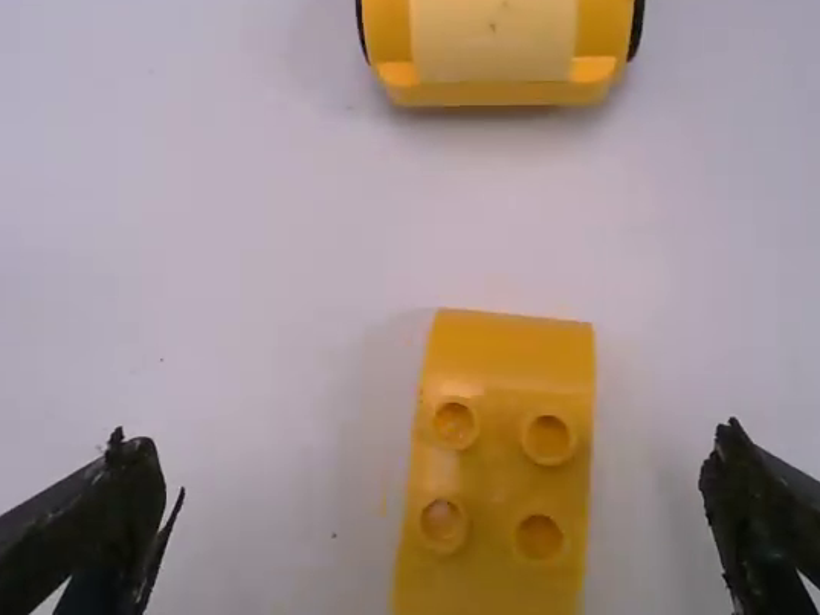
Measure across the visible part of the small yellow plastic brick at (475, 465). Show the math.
True span ≈ 3.1 cm
Endpoints: (410, 460), (590, 475)
Apparent span = √((590 - 410)² + (475 - 460)²) = 181 px
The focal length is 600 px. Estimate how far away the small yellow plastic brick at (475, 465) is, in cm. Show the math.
Depth = focal length · true span / apparent span = 600 · 3.1 / 181 = 10.3 cm
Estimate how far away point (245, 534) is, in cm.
12.7
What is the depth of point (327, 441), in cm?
13.0
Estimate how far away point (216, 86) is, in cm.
15.9
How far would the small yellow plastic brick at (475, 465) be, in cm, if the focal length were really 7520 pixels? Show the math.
Depth = focal length · true span / apparent span = 7520 · 3.1 / 181 = 128.8 cm
